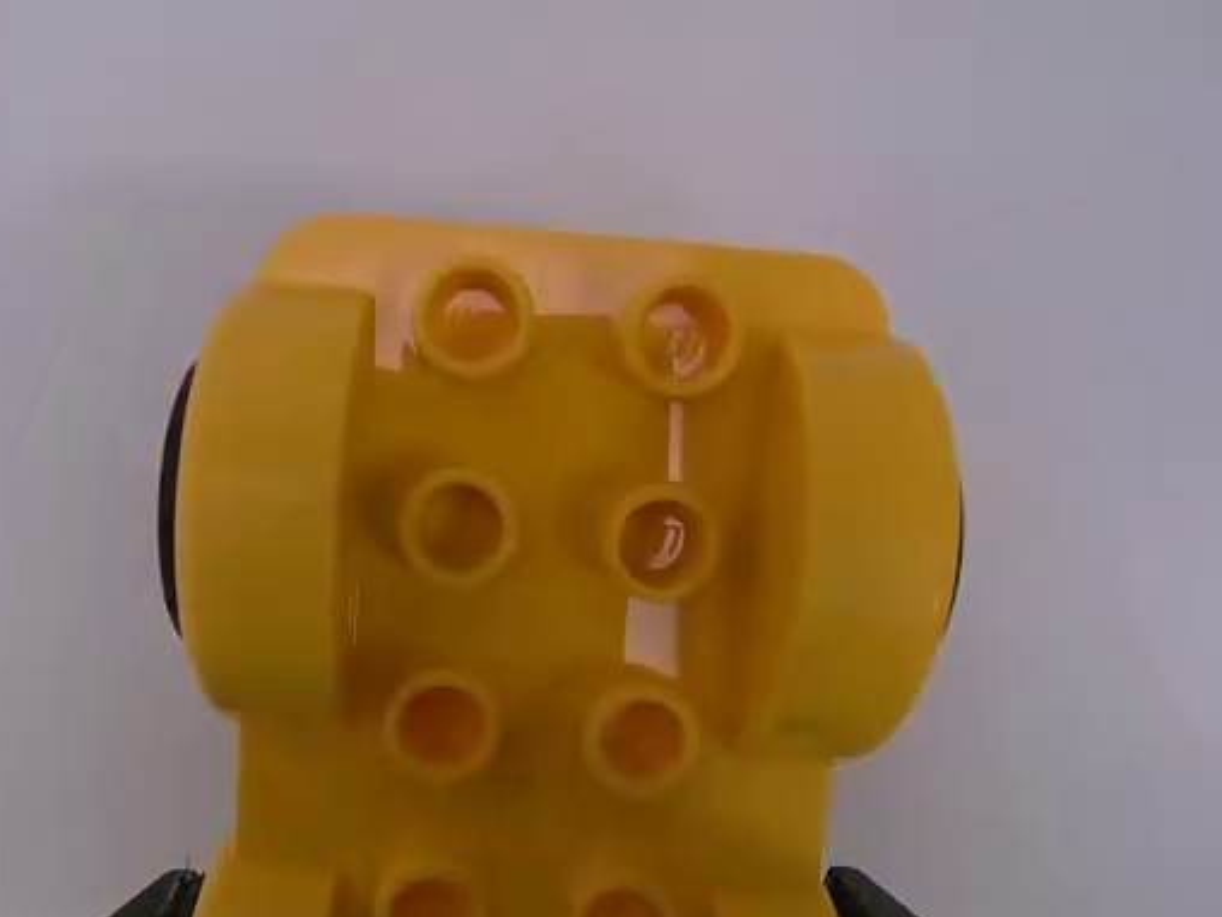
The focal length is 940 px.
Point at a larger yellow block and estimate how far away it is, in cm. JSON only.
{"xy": [571, 530], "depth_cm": 7.9}
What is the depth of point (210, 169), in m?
0.111
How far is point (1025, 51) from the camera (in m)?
0.104
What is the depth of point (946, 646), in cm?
12.0
